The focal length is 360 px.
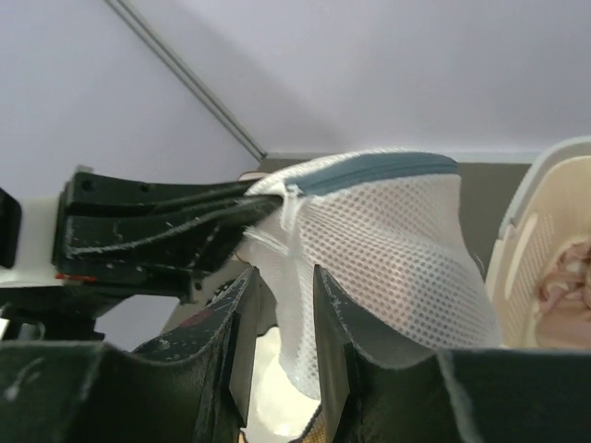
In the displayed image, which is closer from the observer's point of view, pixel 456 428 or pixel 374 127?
pixel 456 428

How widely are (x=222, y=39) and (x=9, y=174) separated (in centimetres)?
50.5

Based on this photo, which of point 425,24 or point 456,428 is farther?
point 425,24

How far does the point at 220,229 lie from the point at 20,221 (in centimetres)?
11.0

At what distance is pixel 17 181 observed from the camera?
2.339 feet

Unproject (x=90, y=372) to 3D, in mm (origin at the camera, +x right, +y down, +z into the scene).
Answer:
(-19, 13, 32)

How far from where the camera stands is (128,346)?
0.920 metres

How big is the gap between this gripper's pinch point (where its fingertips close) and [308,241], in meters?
0.053

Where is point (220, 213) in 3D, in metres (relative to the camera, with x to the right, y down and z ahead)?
(-0.045, -0.007, 0.216)

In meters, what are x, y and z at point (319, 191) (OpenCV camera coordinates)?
(0.013, -0.018, 0.192)

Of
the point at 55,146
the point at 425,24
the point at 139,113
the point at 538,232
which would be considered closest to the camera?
the point at 538,232

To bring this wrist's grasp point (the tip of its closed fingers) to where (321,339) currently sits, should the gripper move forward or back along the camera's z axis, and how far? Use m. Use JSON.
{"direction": "back", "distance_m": 0.039}

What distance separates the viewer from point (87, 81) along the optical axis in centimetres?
77.2

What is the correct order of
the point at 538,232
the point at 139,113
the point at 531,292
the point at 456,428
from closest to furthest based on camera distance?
the point at 456,428 < the point at 538,232 < the point at 531,292 < the point at 139,113

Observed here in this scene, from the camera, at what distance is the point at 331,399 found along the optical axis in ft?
0.276

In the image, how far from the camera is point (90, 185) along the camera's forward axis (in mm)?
211

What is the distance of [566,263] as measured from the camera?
0.488m

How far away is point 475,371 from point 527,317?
0.545 meters

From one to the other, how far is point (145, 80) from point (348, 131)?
19.67 inches

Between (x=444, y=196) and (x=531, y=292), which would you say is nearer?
(x=444, y=196)

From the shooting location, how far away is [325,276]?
12.9cm

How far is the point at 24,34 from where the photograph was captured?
2.254 ft

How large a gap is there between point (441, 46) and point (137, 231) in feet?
1.765

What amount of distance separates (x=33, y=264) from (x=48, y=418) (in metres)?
0.209

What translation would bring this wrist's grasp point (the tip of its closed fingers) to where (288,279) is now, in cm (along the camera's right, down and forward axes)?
(-0.1, 1.4, 7.9)

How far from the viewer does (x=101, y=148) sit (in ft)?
2.664

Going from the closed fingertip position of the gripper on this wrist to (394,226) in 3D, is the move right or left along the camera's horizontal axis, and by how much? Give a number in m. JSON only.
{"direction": "right", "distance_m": 0.059}
